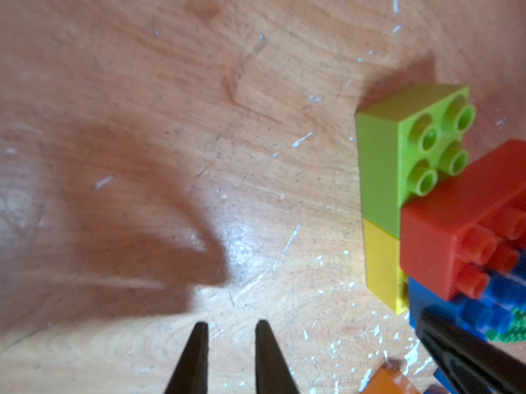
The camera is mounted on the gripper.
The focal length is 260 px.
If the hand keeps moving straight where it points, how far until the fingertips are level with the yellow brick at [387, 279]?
~33 mm

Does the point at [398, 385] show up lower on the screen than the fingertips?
yes

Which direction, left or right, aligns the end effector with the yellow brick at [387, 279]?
right

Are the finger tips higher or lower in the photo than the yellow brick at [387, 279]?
lower

